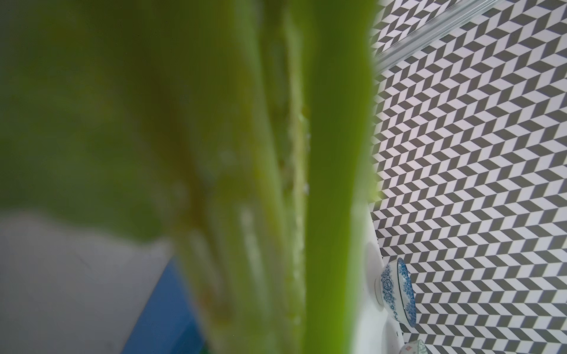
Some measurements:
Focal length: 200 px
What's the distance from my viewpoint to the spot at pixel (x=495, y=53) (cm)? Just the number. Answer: 44.7
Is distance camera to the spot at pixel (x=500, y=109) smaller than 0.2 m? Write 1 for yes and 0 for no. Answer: 0
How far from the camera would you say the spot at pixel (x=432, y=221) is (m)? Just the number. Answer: 0.524
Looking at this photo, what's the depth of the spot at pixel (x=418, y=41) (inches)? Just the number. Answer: 20.4
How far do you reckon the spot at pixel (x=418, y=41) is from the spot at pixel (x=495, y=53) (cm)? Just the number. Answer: 16.4
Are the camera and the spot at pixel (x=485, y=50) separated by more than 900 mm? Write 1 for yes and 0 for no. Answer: 0
